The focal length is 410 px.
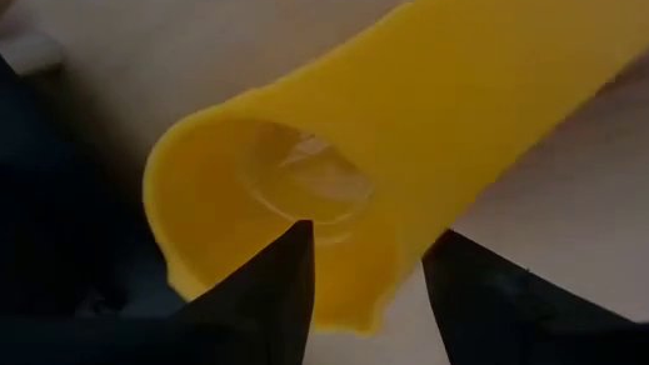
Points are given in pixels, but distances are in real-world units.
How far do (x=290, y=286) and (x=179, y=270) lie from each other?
0.058 metres

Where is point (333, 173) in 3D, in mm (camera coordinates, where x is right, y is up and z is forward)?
(3, 3, 117)

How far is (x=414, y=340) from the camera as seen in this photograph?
0.521 ft

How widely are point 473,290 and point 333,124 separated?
4.2 cm

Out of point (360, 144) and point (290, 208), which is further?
point (290, 208)

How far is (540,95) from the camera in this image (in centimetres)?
7.3

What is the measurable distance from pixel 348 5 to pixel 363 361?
0.469 feet

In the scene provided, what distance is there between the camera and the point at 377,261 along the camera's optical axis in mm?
106

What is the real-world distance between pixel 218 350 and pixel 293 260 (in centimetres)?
3.8

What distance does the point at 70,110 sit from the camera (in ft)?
0.467

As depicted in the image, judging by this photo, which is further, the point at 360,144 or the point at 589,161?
the point at 589,161

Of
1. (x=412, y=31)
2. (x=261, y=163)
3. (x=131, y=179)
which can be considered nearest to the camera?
(x=412, y=31)

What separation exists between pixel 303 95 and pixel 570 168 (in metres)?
0.075

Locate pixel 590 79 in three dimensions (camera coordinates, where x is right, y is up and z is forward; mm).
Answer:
(48, 19, 70)

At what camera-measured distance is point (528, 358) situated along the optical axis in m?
0.060

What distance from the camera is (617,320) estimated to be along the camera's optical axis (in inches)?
2.35

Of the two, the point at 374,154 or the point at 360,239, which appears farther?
the point at 360,239

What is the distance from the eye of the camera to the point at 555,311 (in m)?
0.061

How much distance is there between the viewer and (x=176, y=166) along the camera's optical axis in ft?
0.347

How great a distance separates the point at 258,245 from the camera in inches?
4.82

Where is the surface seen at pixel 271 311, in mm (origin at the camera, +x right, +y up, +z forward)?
(-8, -20, 62)

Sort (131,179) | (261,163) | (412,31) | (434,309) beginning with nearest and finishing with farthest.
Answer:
(412,31) → (434,309) → (261,163) → (131,179)

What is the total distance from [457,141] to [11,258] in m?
0.130
